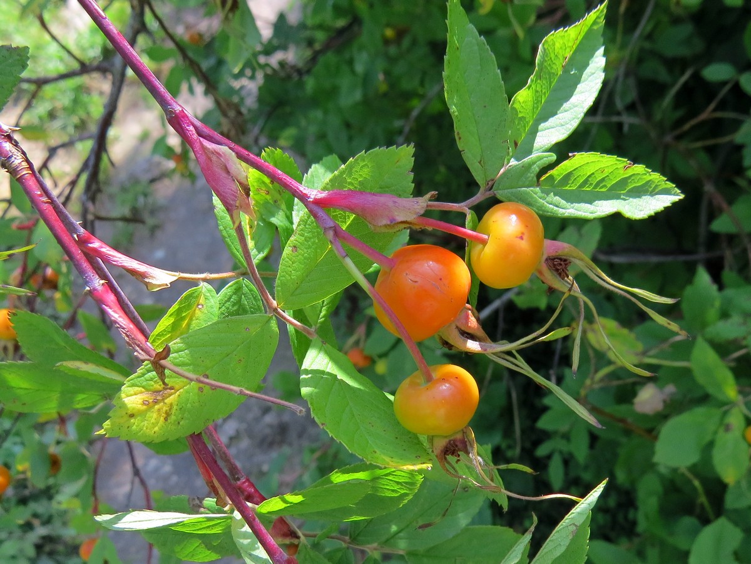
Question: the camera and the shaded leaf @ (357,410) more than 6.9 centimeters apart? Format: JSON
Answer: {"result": true}

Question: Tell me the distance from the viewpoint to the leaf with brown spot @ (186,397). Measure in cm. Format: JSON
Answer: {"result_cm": 12.6}

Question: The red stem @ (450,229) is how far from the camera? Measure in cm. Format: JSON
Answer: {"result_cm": 11.4}

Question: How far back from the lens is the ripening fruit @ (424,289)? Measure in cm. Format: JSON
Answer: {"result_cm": 11.4}

